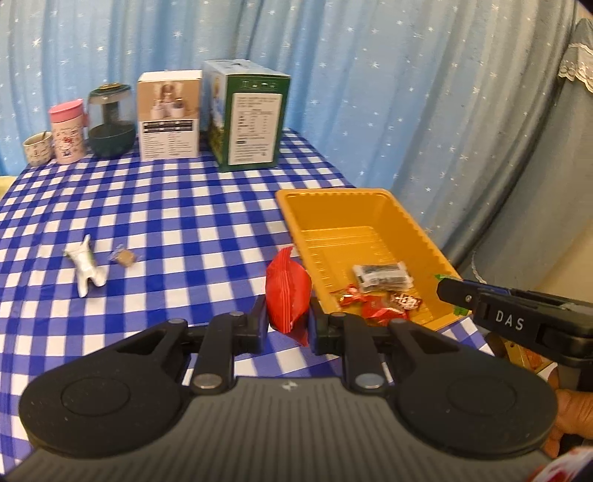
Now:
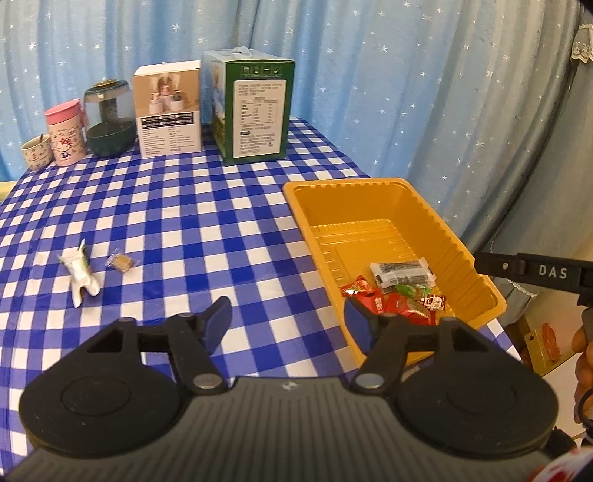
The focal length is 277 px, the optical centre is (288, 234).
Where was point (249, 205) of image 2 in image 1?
[243, 209]
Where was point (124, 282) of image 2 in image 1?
[127, 275]
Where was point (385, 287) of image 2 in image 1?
[366, 287]
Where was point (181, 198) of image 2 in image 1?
[179, 200]
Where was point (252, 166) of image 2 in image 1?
[246, 173]
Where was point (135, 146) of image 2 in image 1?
[135, 149]
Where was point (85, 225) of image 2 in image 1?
[88, 221]
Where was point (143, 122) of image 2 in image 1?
[144, 127]
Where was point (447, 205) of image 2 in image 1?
[430, 215]
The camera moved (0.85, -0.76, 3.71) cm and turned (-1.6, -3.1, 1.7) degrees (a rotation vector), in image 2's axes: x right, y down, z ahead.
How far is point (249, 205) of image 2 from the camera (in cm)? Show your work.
In image 1: (243, 209)
Lens distortion: small
With the camera's turn undone = (243, 209) rotated by (1.6, 3.1, -1.7) degrees = (257, 203)
Parallax in x = 257 − 249 = 8 px, too small to triangulate
Estimated depth ≈ 42.8 cm
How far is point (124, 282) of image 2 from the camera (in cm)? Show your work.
In image 1: (127, 275)
Lens distortion: too large to triangulate
Estimated depth ≈ 29.7 cm
